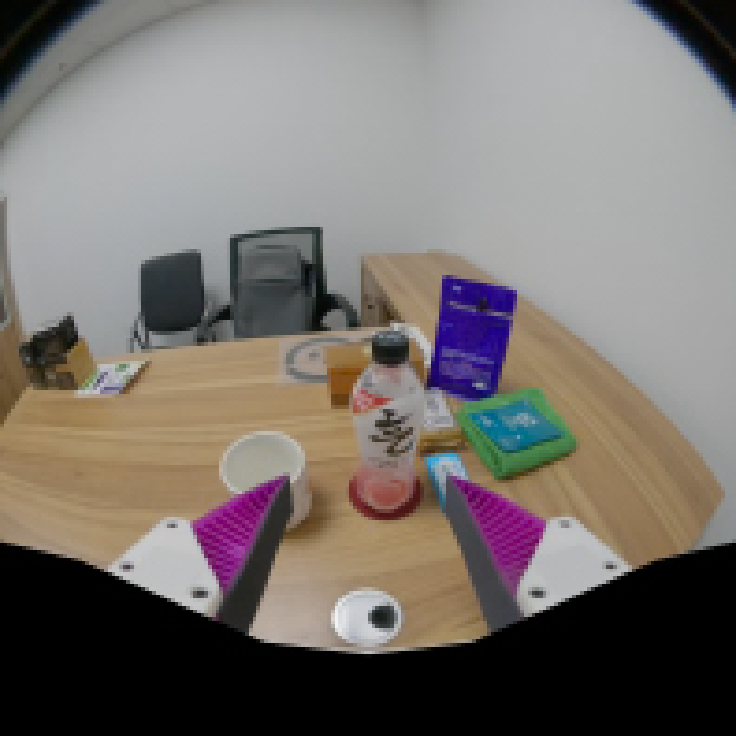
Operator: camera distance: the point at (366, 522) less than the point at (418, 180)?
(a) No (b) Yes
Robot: (b) Yes
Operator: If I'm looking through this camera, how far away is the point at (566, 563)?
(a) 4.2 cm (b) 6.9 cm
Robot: (b) 6.9 cm
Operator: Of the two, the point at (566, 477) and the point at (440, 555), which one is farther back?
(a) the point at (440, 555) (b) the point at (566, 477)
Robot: (b) the point at (566, 477)
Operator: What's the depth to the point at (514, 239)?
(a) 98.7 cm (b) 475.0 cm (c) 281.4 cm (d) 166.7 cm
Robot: (a) 98.7 cm
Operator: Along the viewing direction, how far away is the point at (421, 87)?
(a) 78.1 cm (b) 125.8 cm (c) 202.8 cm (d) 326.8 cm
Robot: (b) 125.8 cm
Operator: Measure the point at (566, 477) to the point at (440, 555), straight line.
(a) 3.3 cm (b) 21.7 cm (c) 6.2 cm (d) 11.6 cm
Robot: (b) 21.7 cm
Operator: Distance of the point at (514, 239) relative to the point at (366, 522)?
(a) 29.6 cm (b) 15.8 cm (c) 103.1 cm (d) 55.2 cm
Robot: (c) 103.1 cm
